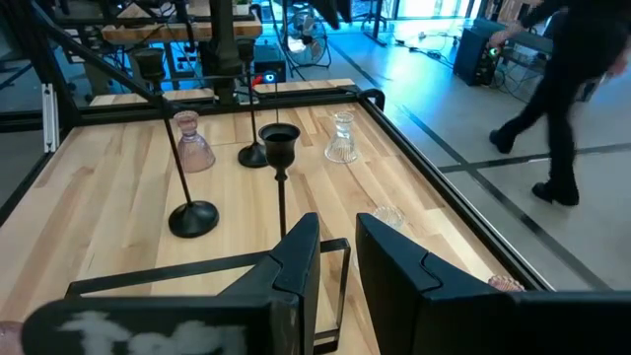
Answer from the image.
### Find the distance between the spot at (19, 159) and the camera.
68.1 centimetres

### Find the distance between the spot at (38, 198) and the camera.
56.0 centimetres

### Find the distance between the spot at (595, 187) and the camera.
210.1 centimetres

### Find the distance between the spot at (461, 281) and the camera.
6.5 centimetres

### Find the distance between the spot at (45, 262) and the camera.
45.2 centimetres

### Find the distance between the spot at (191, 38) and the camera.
166.6 centimetres

